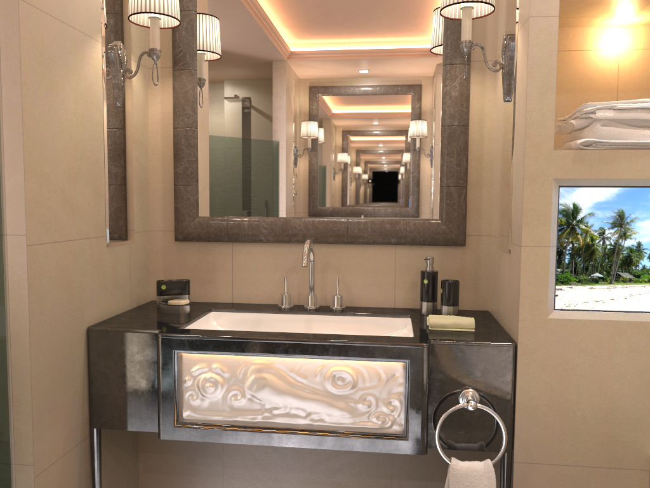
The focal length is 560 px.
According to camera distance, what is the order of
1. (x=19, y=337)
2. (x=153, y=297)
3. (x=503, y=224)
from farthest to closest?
1. (x=153, y=297)
2. (x=503, y=224)
3. (x=19, y=337)

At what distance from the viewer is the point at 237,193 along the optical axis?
2190 mm

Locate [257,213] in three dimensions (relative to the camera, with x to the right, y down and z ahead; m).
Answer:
(-0.26, -0.12, 2.19)

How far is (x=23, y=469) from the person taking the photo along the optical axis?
1.55 metres

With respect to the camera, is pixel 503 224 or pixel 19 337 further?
pixel 503 224

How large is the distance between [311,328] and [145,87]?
114 centimetres

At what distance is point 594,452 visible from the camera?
5.36 feet

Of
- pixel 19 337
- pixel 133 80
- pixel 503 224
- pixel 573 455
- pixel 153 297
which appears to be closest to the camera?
pixel 19 337

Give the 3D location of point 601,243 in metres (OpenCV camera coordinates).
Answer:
(0.79, 0.00, 1.61)

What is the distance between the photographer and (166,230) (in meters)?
2.26

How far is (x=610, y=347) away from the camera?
1607 mm

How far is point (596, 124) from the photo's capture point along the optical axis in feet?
5.17

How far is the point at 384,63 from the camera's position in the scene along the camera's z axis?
82.1 inches

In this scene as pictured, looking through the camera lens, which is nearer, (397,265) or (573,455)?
(573,455)

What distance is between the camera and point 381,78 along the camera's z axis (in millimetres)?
2090

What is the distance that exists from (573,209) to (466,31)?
0.66 metres

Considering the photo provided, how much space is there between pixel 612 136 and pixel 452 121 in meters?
0.60

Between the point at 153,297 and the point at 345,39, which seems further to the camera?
the point at 153,297

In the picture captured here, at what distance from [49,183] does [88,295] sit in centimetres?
40

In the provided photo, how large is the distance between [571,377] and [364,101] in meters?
1.18

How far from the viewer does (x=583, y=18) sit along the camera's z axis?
1.81 meters

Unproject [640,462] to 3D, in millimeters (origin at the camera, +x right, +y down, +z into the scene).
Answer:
(910, 630, 1621)

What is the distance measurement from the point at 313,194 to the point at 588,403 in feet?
3.81
